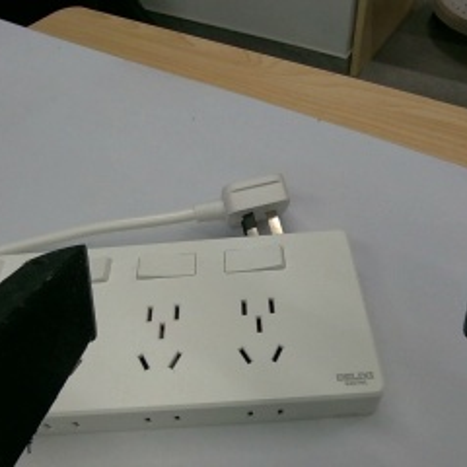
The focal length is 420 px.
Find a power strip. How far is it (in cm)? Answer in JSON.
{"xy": [232, 345], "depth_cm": 18.2}
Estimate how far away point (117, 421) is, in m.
0.176
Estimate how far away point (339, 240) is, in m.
0.214
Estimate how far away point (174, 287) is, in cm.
20.2
